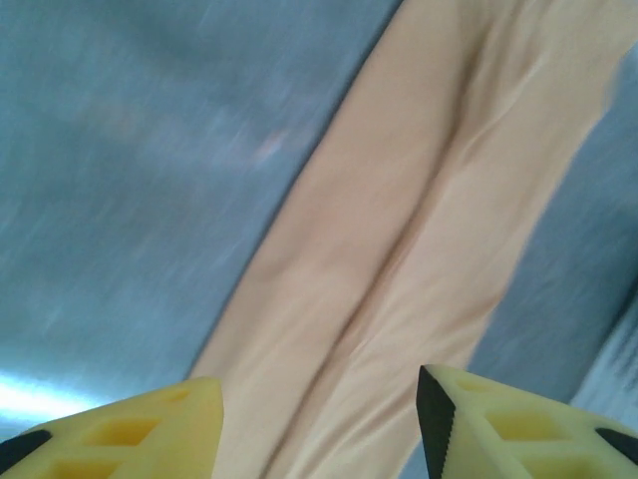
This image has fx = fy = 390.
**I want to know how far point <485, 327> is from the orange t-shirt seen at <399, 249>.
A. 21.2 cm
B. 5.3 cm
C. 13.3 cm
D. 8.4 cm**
C. 13.3 cm

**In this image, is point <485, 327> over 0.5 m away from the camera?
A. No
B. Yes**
A. No

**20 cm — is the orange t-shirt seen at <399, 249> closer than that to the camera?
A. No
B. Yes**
A. No

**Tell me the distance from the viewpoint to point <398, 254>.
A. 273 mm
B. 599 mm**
A. 273 mm

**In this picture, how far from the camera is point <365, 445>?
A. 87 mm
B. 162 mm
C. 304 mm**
C. 304 mm

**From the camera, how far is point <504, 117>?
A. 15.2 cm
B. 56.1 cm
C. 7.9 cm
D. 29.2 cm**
D. 29.2 cm

